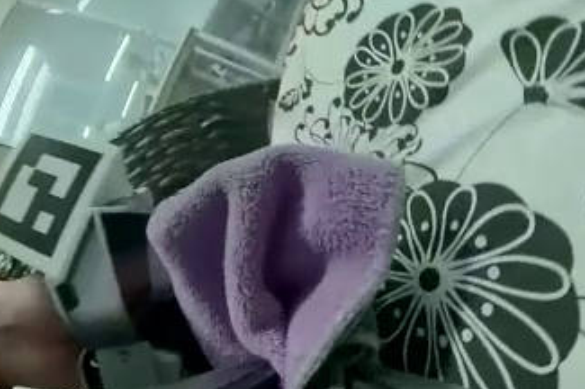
- the purple cloth_width: 0.075 m.
- the purple cloth range from camera: 0.095 m.
